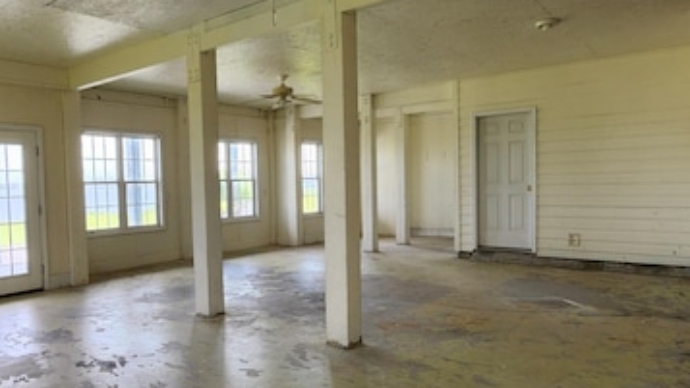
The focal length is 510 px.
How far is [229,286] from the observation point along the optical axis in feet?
20.4

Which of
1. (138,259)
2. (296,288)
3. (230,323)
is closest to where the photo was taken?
(230,323)

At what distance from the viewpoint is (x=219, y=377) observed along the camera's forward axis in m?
3.29

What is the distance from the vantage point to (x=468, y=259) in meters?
8.08

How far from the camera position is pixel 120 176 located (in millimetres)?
7556

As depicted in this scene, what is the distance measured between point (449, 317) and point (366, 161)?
15.6ft

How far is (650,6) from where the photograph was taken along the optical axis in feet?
16.5

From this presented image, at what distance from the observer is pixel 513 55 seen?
664cm

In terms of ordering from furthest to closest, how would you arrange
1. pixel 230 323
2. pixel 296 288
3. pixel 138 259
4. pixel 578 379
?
pixel 138 259 > pixel 296 288 > pixel 230 323 > pixel 578 379

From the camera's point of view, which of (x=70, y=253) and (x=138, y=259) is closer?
(x=70, y=253)

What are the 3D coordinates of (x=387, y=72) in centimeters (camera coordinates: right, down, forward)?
(55, -169, 734)

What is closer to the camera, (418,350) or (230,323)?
(418,350)

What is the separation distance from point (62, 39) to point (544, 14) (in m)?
4.66

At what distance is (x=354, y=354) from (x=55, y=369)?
2.13 metres

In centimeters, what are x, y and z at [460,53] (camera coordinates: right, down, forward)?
(135, -168, 641)

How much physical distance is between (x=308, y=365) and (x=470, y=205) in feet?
17.2

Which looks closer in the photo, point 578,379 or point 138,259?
point 578,379

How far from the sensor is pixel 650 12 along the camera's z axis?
5.19m

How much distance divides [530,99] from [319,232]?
4.86m

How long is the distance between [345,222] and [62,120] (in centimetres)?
454

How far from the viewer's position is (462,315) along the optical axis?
15.9 ft

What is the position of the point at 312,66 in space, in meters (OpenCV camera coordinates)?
(-0.44, -1.57, 6.42)

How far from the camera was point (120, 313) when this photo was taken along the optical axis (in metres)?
4.93
